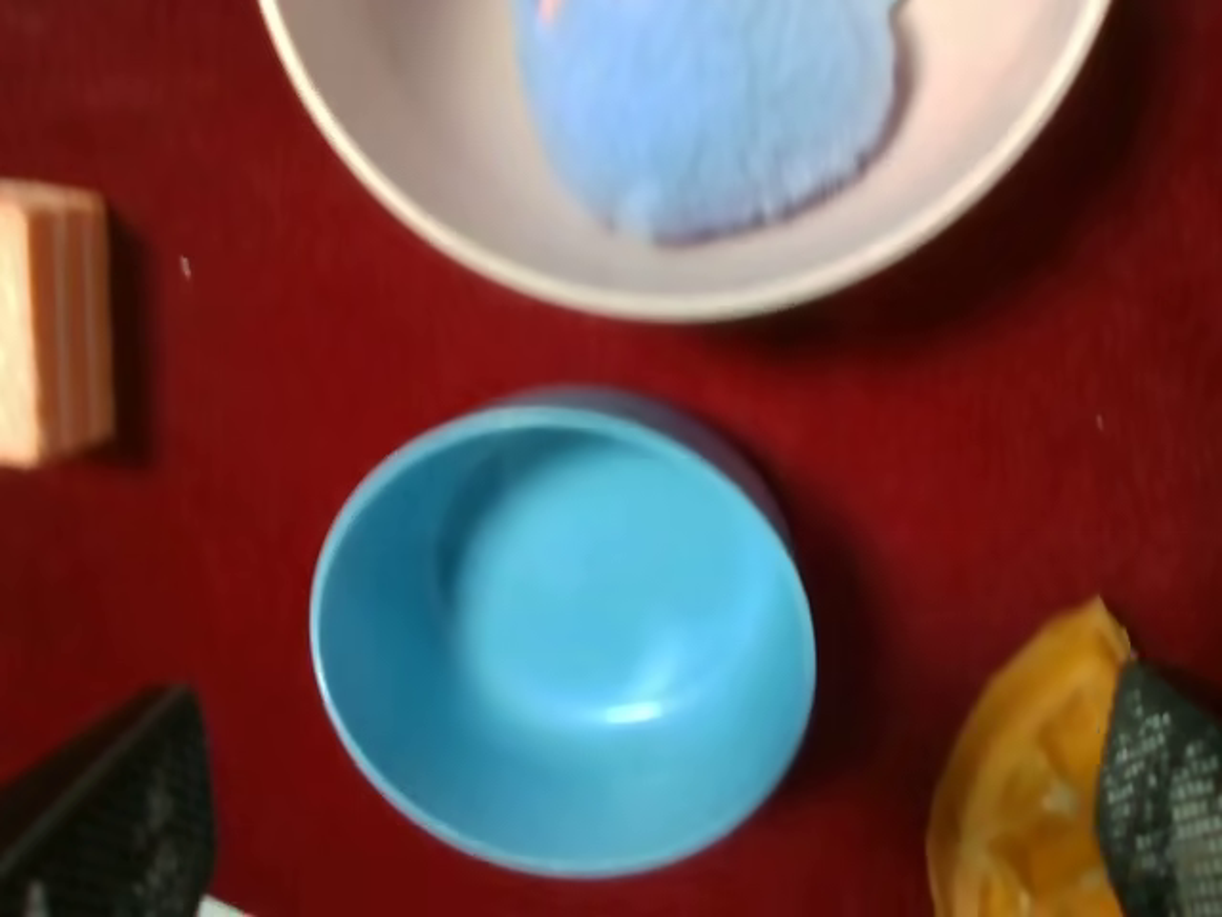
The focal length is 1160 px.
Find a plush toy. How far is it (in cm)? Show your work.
Pixel: (697, 119)
Edge pixels: (537, 121), (888, 121)
Size in the image = 888 - 537 = 351 px
Real size ≈ 6.7 cm
Distance from the camera = focal length × real size / size in the image = 1160 × 6.7 / 351 = 22.1 cm
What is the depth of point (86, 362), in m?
0.291
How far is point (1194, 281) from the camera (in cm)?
26.9
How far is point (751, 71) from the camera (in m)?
0.205
